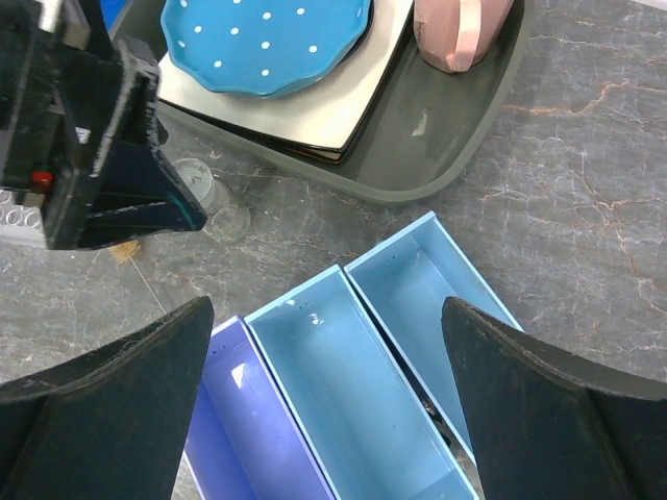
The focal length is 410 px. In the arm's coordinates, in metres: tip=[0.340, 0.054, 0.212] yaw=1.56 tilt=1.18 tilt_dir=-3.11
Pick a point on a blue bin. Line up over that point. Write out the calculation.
Blue bin: at (378, 448)
Going straight down, the gripper lands at: (350, 349)
Error right in the picture: about 0.021 m
Error up in the picture: about -0.074 m
Picture right, in the arm's axes = (cos(yaw), sin(yaw)) = (cos(1.56), sin(1.56)) = (0.011, 1.000)
Picture up, in the arm's axes = (-sin(yaw), cos(yaw)) = (-1.000, 0.011)
Move = error right * picture right + error up * picture up = 0.021 * (0.011, 1.000) + (-0.074) * (-1.000, 0.011) = (0.074, 0.020) m
Goal = tip + move = (0.340, 0.054) + (0.074, 0.020) = (0.414, 0.074) m
Length of the move = sqrt(0.074^2 + 0.020^2) = 0.077 m
Lined up to begin with (within 0.02 m)? 0.077 >= 0.02, so no
